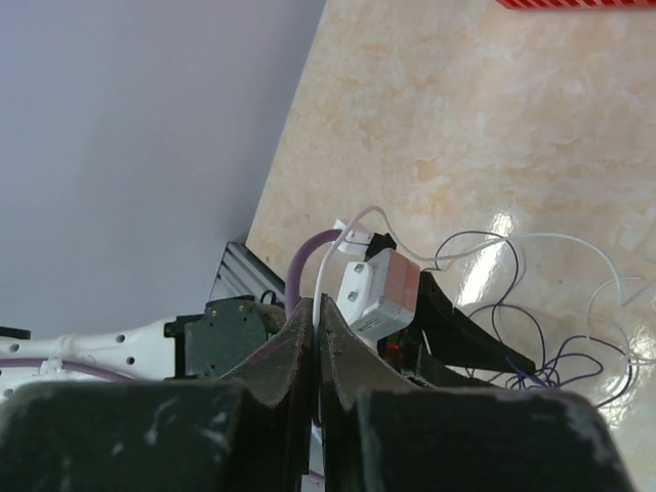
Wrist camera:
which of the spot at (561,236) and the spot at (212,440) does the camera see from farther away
The spot at (561,236).
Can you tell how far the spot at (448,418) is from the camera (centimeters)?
3.2 cm.
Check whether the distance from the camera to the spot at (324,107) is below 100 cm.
Yes.
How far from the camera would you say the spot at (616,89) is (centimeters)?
34.0 cm.
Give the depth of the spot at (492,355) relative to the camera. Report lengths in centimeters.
29.6 cm.
